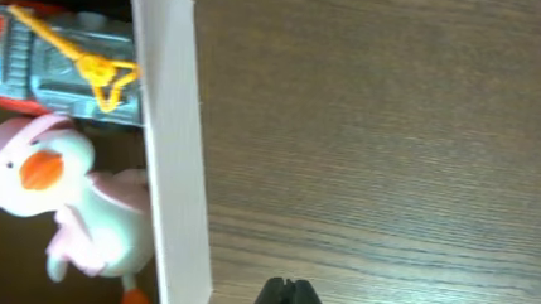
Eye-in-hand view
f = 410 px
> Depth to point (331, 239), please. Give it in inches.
It's roughly 10.5 inches from the lens.
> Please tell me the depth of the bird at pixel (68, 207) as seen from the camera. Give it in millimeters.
Somewhere near 217 millimeters.
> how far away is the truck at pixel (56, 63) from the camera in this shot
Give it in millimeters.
Its depth is about 188 millimeters.
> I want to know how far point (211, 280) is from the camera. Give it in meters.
0.268 meters or so.
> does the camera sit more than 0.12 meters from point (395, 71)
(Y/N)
Y
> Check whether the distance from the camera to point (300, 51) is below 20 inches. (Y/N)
Y
